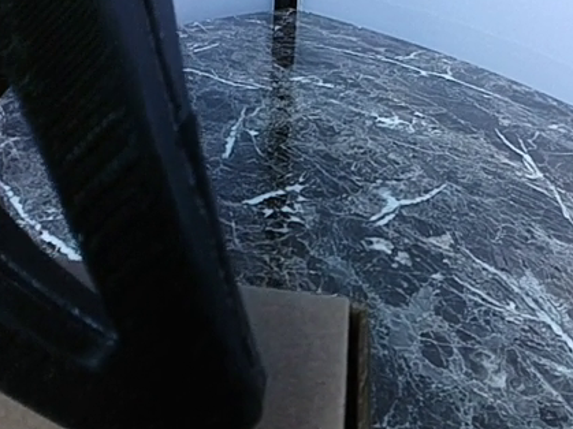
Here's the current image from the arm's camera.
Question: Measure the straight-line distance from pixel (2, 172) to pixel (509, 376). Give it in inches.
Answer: 12.9

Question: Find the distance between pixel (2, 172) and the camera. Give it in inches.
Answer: 11.3

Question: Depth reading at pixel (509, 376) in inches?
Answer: 6.7

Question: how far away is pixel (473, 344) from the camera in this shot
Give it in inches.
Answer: 7.2

